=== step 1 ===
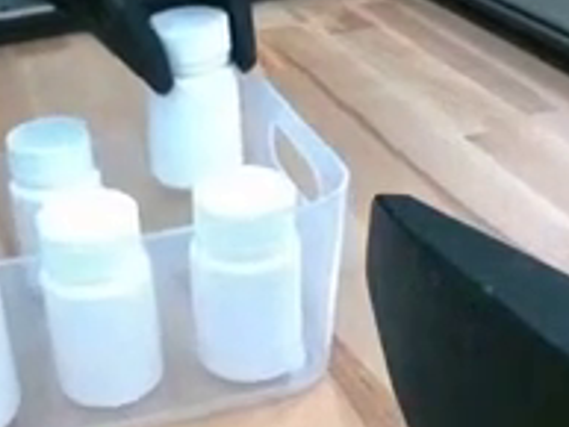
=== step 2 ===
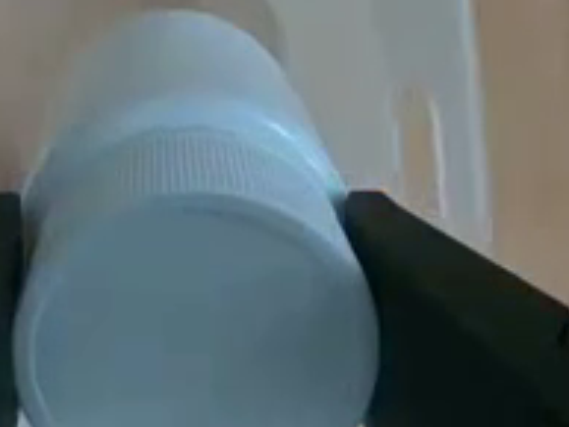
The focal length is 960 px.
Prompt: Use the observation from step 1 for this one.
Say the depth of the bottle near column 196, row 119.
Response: The depth is 15.5 inches.

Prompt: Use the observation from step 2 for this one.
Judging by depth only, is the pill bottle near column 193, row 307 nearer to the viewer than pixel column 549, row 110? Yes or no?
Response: yes

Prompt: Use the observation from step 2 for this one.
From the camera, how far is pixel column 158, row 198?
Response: 3.4 inches.

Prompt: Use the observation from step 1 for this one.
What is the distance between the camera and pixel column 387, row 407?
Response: It's roughly 14.4 inches from the lens.

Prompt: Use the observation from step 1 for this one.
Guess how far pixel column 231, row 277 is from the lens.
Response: About 12.8 inches from the camera.

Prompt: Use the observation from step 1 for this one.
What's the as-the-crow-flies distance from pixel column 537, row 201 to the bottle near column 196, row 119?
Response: About 7.3 inches apart.

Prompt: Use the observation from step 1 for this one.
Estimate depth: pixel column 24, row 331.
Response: About 12.4 inches.

